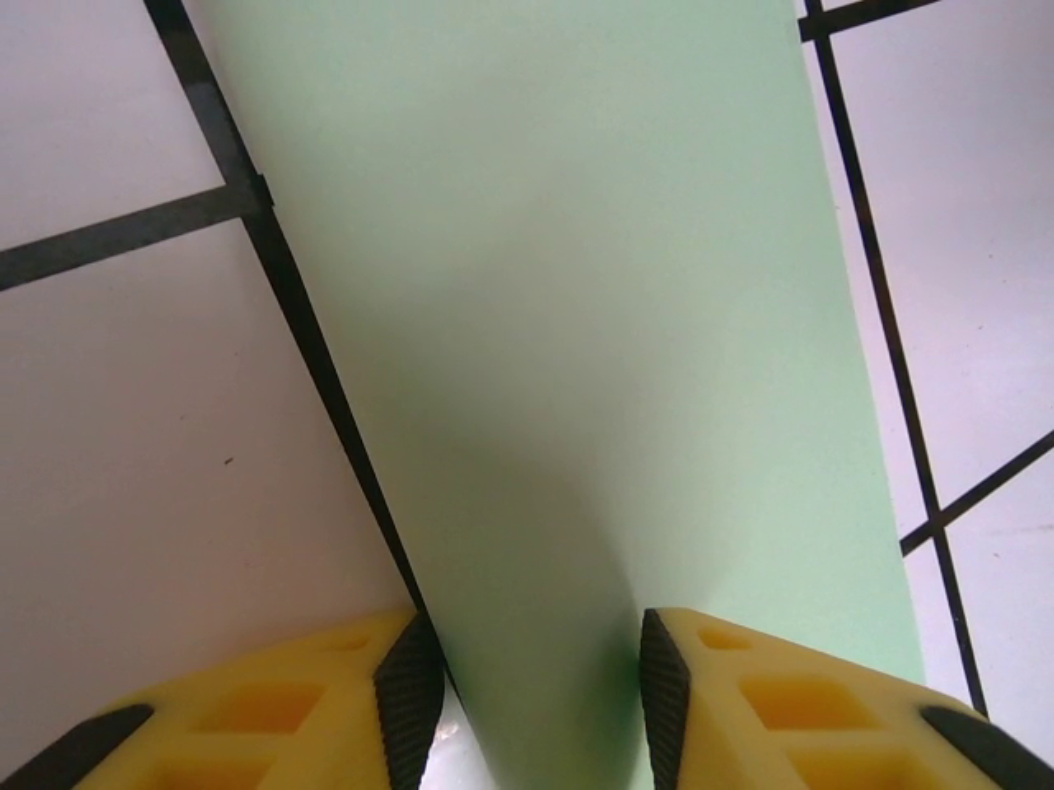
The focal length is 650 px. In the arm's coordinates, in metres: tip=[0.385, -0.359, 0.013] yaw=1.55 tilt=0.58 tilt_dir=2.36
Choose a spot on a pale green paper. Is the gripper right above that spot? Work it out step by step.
Pale green paper: pixel (557, 214)
Going straight down, the gripper lands at: (524, 627)
Gap right in the picture ≈ 0.005 m
Gap up in the picture ≈ 0.061 m
Picture right, in the arm's axes = (cos(yaw), sin(yaw)) = (cos(1.55), sin(1.55)) = (0.021, 1.000)
Picture up, in the arm's axes = (-sin(yaw), cos(yaw)) = (-1.000, 0.021)
Move = gap right × picture right + gap up × picture up = 0.005 × (0.021, 1.000) + 0.061 × (-1.000, 0.021) = (-0.061, 0.006) m
New position = tip + move = (0.385, -0.359) + (-0.061, 0.006) = (0.324, -0.353) m
Distance to move = √((-0.061)² + 0.006²) = 0.061 m
Lined up (within 0.02 m)? 0.061 ≥ 0.02, so no
